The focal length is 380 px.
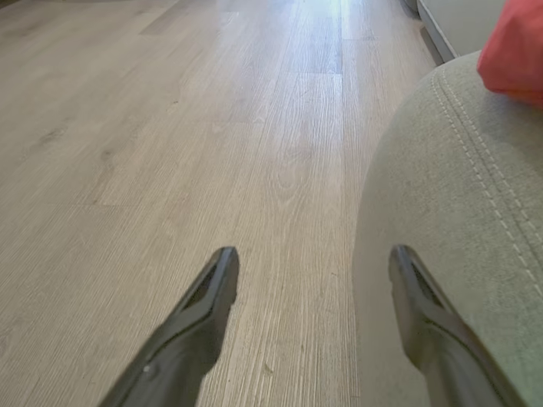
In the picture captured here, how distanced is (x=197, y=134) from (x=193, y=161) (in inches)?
4.28

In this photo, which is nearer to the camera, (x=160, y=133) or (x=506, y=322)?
(x=506, y=322)

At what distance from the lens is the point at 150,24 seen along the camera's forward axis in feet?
4.94

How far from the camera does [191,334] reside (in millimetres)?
89

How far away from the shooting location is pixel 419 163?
0.750ft

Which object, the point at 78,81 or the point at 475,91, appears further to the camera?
the point at 78,81

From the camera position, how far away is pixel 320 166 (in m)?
0.75

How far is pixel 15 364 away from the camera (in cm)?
49.4

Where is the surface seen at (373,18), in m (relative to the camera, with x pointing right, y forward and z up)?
(0.406, 1.465, 0.737)

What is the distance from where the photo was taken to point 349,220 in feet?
2.06

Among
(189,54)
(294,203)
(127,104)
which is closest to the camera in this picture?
(294,203)

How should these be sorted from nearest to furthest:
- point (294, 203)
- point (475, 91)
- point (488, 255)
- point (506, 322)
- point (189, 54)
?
point (506, 322), point (488, 255), point (475, 91), point (294, 203), point (189, 54)

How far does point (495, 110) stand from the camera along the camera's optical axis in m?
0.20

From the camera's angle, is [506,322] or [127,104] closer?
[506,322]

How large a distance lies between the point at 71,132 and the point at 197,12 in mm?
945

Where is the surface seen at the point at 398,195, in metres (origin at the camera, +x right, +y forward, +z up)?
(0.083, 0.241, 0.005)

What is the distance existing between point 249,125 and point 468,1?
1.801 ft

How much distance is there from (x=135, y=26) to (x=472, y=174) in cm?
159.7

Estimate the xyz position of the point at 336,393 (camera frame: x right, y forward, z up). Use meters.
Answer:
(0.073, 0.429, -0.215)

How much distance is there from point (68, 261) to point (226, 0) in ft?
5.00

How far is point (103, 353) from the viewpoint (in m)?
0.49

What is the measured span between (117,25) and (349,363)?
154.5 centimetres

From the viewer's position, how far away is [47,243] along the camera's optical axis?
0.65 metres
